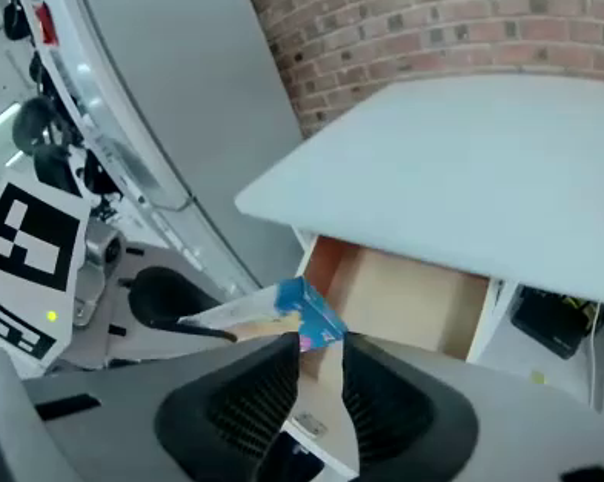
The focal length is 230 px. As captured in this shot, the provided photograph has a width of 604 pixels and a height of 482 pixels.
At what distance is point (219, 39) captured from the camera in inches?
20.22

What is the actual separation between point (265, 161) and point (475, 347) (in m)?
0.75

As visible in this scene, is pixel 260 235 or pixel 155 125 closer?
pixel 155 125

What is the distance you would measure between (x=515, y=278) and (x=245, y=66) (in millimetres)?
820

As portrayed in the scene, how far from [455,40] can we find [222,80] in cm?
64.8

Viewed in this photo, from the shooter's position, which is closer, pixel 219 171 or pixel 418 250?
pixel 418 250

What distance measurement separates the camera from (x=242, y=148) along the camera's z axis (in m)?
0.68

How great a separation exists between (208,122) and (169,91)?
0.433ft

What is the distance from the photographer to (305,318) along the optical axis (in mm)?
169

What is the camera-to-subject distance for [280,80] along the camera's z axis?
0.71m

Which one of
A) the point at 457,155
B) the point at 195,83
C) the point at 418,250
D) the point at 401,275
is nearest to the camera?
the point at 418,250

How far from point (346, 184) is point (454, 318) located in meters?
0.28

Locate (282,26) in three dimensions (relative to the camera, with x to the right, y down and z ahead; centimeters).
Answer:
(-8.6, -73.5, 60.7)

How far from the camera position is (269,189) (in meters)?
0.34

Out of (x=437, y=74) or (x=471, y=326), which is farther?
(x=437, y=74)

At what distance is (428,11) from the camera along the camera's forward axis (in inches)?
14.05

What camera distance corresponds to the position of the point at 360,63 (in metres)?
0.57

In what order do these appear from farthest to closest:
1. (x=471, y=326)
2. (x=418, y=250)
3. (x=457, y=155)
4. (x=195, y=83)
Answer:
(x=195, y=83)
(x=471, y=326)
(x=457, y=155)
(x=418, y=250)

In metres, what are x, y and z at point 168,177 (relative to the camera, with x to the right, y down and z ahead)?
(-0.345, -0.156, 0.540)

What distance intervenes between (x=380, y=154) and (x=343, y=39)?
0.54 metres

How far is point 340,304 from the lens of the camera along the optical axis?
1.484 ft

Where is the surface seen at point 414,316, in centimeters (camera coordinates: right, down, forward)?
(18.8, 13.4, 36.3)

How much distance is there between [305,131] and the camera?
0.92m
